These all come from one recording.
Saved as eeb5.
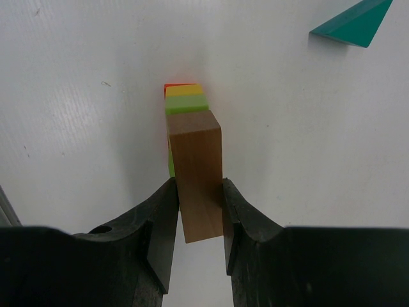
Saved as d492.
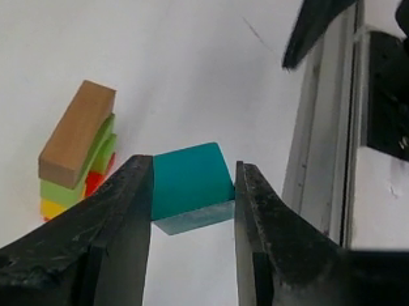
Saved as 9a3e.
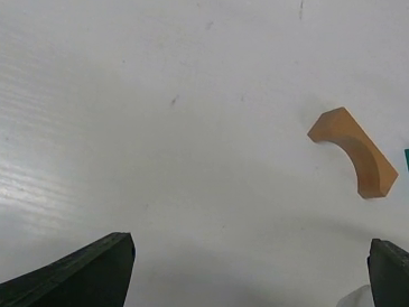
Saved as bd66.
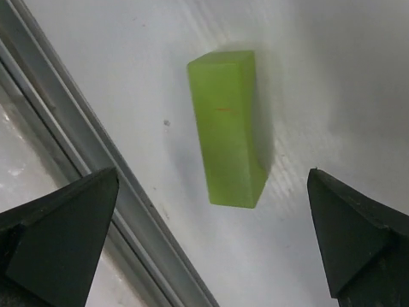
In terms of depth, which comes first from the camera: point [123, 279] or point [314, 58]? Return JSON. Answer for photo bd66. {"estimate": "point [314, 58]"}
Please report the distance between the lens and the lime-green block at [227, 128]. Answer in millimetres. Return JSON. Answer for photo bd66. {"estimate_mm": 153}
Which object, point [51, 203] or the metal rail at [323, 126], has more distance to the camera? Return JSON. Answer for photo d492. {"estimate": "metal rail at [323, 126]"}
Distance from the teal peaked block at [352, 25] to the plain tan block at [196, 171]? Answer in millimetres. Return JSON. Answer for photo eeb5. {"estimate_mm": 143}
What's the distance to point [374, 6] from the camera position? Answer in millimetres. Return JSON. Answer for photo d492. {"estimate_mm": 672}
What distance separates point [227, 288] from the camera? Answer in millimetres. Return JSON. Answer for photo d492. {"estimate_mm": 398}
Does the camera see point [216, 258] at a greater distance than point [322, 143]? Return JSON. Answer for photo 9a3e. {"estimate": false}
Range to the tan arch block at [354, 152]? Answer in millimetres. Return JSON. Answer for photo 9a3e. {"estimate_mm": 337}
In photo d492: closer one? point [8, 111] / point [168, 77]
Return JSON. {"estimate": "point [8, 111]"}
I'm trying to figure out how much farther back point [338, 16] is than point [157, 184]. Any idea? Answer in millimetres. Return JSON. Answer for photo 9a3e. {"estimate_mm": 82}
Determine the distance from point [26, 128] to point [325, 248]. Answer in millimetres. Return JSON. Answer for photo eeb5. {"estimate_mm": 229}
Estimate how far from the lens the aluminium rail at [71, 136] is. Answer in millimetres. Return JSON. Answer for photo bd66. {"estimate_mm": 242}
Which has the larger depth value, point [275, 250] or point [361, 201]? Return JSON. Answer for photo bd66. {"estimate": "point [275, 250]"}
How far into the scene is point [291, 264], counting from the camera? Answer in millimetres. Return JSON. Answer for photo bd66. {"estimate_mm": 209}
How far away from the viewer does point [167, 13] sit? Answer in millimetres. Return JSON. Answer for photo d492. {"estimate_mm": 571}
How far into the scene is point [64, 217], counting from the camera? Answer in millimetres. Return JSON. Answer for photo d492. {"estimate_mm": 100}
